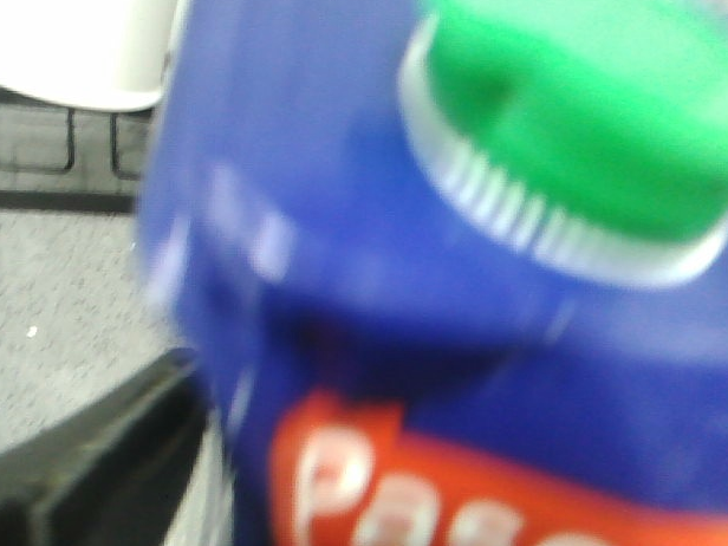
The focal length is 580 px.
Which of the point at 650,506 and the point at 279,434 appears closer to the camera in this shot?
the point at 279,434

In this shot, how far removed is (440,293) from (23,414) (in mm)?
181

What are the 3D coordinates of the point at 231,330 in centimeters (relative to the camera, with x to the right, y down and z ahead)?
(-3.1, 1.3, 13.4)

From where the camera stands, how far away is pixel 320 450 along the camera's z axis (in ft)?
0.313

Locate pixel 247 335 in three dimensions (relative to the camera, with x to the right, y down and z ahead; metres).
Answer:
(-0.026, 0.014, 0.131)

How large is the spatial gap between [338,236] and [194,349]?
6.2 cm

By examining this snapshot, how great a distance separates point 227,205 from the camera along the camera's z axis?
0.613ft

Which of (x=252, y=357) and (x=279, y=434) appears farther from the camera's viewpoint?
(x=252, y=357)

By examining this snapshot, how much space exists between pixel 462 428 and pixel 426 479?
21mm

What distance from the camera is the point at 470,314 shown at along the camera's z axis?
0.489ft

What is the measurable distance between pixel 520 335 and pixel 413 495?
0.218ft

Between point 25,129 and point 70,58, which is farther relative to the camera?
point 25,129

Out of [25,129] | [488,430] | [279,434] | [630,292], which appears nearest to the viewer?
[279,434]

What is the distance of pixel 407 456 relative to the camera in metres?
0.099

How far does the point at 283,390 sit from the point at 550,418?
2.50 inches

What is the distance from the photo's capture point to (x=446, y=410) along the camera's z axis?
117 millimetres

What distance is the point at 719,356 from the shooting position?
0.167 m

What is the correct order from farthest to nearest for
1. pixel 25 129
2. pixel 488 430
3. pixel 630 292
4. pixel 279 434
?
1. pixel 25 129
2. pixel 630 292
3. pixel 488 430
4. pixel 279 434

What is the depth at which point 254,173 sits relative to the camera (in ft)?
0.629

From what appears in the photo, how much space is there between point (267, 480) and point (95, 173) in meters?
0.324

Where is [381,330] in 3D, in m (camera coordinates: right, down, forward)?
(0.004, 0.013, 0.135)

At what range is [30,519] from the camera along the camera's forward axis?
2.66 inches

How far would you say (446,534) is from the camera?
0.091 metres
